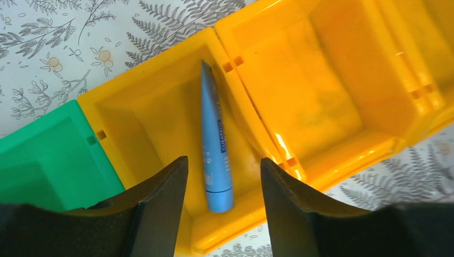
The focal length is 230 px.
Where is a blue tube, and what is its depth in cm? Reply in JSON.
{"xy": [216, 163], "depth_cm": 22.4}
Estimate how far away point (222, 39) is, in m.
0.176
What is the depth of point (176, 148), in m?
0.256
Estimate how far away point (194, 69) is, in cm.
22.5
